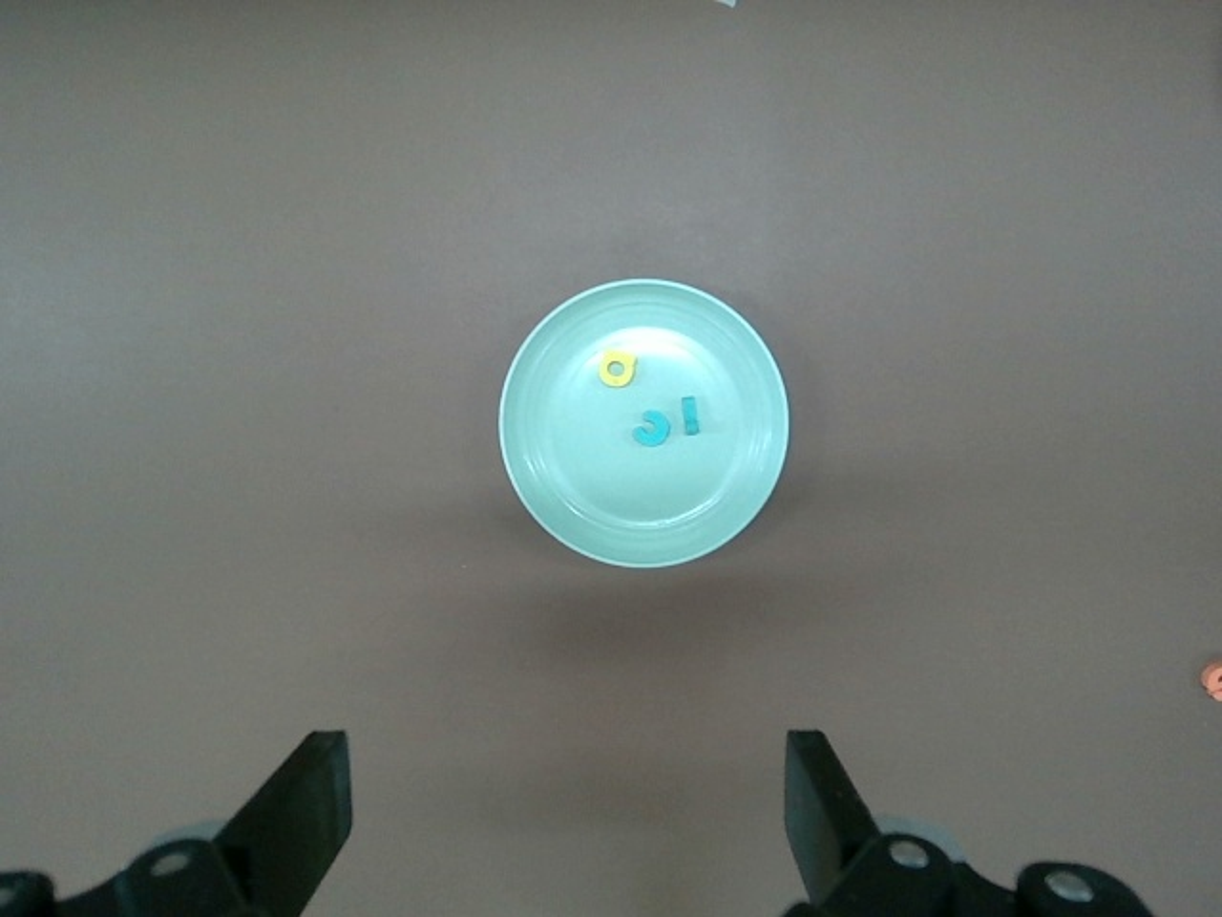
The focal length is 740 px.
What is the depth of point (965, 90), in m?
0.484
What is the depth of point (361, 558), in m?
0.553
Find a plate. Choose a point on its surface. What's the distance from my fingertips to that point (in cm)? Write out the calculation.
Where the fingertips would meet: at (570, 746), depth: about 16.4 cm
Plate: at (642, 400), depth: about 52.1 cm
Ahead = object depth - fingertip depth = 52.1 - 16.4 = 35.7 cm
Right of the fingertips: about 2.8 cm
Down from the fingertips: about -10.9 cm
Straight-line distance = sqrt(ahead^2 + right^2 + down^2) = sqrt(35.7^2 + 2.8^2 + (-10.9)^2) = 37.4 cm
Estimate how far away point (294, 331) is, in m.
0.531
